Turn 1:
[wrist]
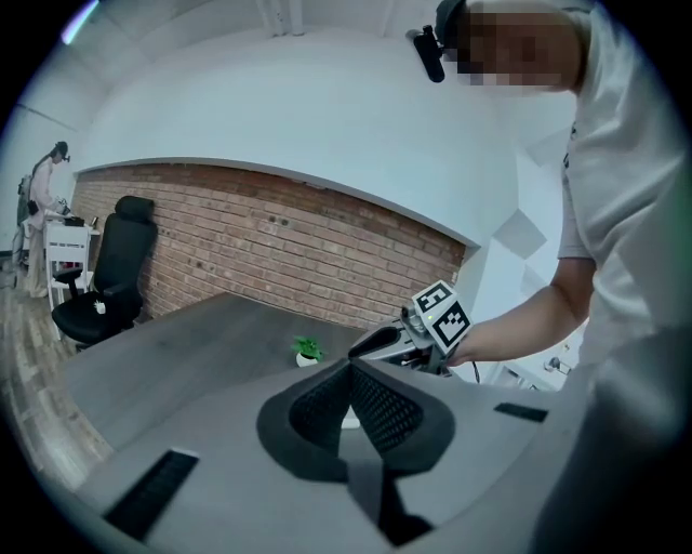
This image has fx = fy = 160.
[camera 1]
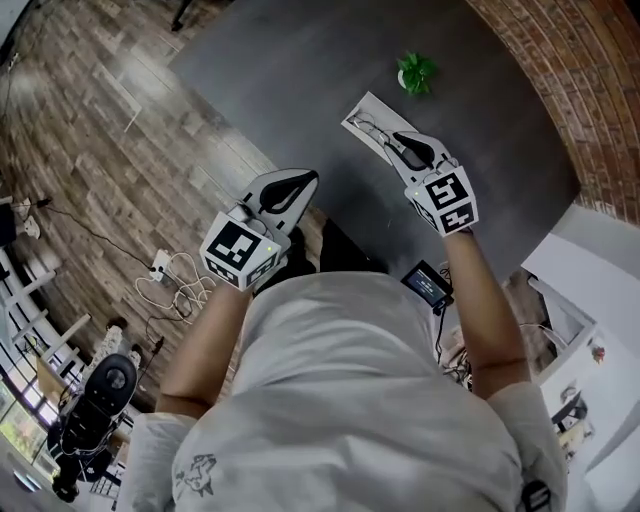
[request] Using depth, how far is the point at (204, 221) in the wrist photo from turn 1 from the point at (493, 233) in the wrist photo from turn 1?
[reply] 1620 millimetres or so.
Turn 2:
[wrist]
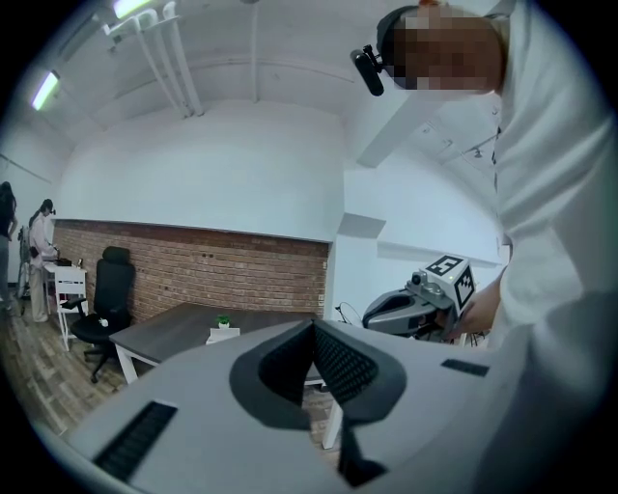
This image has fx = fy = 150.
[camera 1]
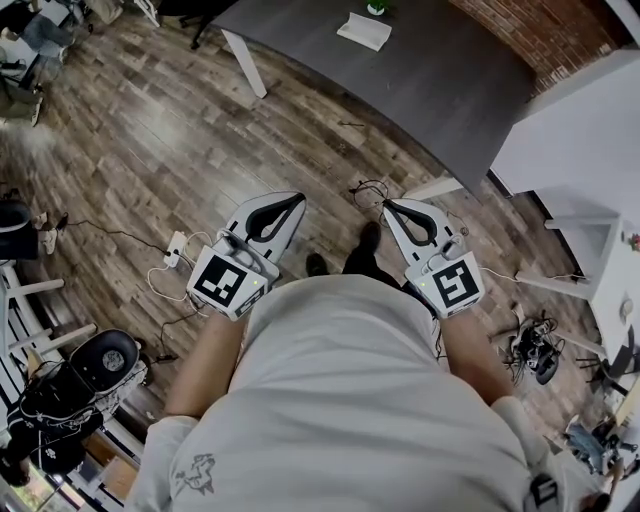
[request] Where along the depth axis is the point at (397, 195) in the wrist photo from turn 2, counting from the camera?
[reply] It's about 1461 millimetres away.
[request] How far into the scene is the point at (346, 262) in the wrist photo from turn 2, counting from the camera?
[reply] It's 1190 millimetres away.
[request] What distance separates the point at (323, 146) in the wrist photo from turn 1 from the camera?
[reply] Somewhere near 639 millimetres.
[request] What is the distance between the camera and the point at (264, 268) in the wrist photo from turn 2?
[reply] It's 1243 millimetres away.
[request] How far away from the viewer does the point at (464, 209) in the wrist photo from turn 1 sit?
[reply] It's 729 millimetres away.
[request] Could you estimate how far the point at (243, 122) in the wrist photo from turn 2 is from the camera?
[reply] 1206 millimetres from the camera.
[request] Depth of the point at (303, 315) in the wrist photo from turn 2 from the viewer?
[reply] 1201 millimetres or so.
